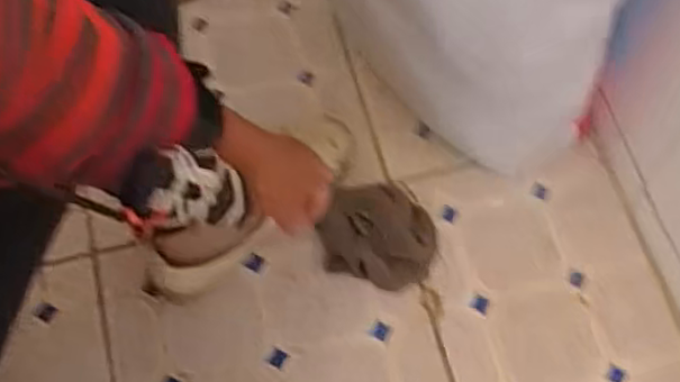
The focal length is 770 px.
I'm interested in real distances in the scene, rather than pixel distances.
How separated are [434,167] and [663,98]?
235mm

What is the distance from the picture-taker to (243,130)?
0.501 meters

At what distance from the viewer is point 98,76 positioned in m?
0.394

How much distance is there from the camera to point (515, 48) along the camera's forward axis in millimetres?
612

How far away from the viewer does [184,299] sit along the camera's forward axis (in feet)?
2.479

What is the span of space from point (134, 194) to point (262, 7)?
0.556 metres

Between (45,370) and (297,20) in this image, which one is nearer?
(45,370)

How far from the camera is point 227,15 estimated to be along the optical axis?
0.940 metres

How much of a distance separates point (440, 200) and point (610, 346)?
22.5cm

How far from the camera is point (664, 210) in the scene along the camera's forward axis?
2.414 feet

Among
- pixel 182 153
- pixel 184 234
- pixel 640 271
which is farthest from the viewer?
pixel 640 271

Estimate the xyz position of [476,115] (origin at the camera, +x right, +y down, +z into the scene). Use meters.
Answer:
(0.129, -0.071, 0.726)

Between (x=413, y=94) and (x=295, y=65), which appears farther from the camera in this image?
(x=295, y=65)

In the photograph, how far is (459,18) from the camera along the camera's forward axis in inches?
23.99

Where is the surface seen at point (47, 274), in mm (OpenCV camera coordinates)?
(-288, 84, 772)

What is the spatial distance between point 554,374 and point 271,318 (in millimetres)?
275

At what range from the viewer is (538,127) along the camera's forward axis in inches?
28.89

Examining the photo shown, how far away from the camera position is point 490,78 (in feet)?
2.145

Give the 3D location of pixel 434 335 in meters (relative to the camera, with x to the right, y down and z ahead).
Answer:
(0.092, 0.140, 0.733)

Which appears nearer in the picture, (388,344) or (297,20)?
(388,344)

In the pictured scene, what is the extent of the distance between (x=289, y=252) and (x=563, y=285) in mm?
276

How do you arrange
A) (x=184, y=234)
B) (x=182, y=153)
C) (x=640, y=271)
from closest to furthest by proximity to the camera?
(x=182, y=153), (x=184, y=234), (x=640, y=271)

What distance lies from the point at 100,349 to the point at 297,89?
352 millimetres
